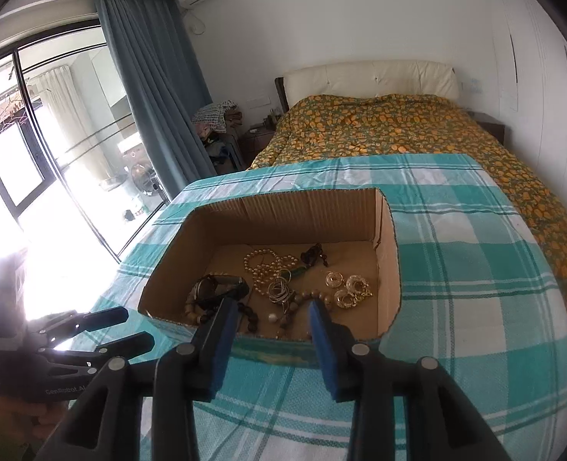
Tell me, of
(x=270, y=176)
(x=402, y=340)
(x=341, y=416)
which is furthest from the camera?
(x=270, y=176)

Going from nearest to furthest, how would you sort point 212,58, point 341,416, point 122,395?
point 122,395
point 341,416
point 212,58

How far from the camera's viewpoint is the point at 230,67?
199.7 cm

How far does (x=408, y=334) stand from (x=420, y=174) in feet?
1.202

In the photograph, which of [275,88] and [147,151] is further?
[275,88]

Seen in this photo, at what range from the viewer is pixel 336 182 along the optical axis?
493 mm

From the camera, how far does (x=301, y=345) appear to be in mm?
170

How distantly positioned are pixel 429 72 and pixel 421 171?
188.4cm

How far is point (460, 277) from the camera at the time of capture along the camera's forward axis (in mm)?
243

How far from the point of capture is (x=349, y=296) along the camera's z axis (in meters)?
0.269

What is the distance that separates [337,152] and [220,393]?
4.436 feet

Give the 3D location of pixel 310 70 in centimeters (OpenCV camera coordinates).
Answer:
(26.3, -146.0, 178.5)

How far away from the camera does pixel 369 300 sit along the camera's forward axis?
261mm

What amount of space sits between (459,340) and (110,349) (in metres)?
0.332

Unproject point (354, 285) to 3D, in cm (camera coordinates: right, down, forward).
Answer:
(8.7, 6.6, 27.6)

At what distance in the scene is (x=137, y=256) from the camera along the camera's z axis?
485mm

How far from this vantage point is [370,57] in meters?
1.635

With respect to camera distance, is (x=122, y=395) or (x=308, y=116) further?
(x=308, y=116)

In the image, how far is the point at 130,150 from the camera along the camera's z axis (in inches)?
85.17

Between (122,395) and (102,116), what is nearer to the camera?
(122,395)

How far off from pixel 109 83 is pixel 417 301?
3.145m

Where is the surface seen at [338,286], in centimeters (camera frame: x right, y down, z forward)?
(7.0, 7.1, 28.8)

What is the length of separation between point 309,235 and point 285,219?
1.71 inches
